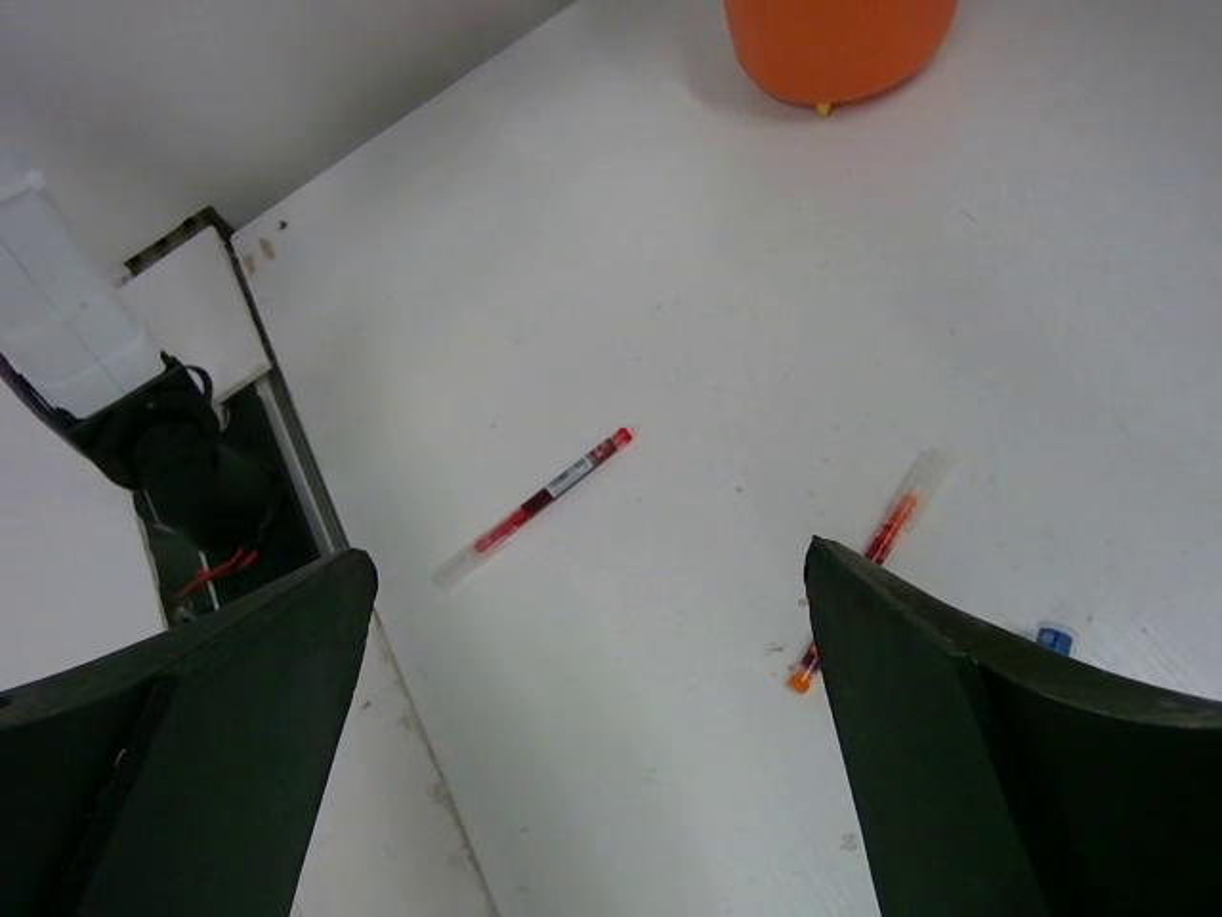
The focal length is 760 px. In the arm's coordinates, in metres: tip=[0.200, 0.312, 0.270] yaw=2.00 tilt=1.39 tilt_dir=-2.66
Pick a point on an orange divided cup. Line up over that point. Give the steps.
Orange divided cup: pixel (812, 52)
Where the gripper would land: (748, 748)
Error right in the picture ~ 0.085 m
Error up in the picture ~ 0.383 m
Picture right, in the arm's axes = (cos(yaw), sin(yaw)) = (cos(2.00), sin(2.00)) = (-0.416, 0.909)
Picture up, in the arm's axes = (-sin(yaw), cos(yaw)) = (-0.909, -0.416)
Move = error right * picture right + error up * picture up = 0.085 * (-0.416, 0.909) + 0.383 * (-0.909, -0.416) = (-0.384, -0.082) m
Goal = tip + move = (0.200, 0.312) + (-0.384, -0.082) = (-0.184, 0.230) m
Distance to move = sqrt((-0.384)**2 + (-0.082)**2) = 0.393 m
Already lined up (within 0.02 m)? 0.393 >= 0.02, so no
